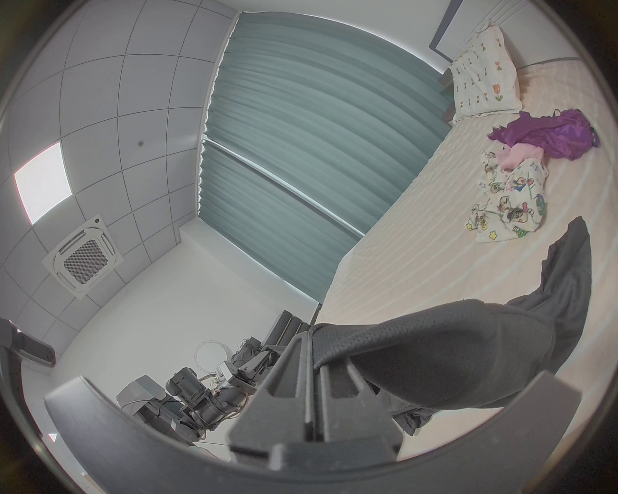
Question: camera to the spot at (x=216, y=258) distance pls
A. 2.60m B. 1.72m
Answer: A.

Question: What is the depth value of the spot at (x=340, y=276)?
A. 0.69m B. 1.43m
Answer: B.

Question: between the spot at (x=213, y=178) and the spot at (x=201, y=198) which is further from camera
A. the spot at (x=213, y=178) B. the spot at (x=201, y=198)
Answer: B.

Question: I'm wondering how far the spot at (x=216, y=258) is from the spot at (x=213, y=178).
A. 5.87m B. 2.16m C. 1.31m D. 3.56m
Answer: C.

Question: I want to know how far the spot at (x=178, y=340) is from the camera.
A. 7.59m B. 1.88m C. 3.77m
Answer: B.

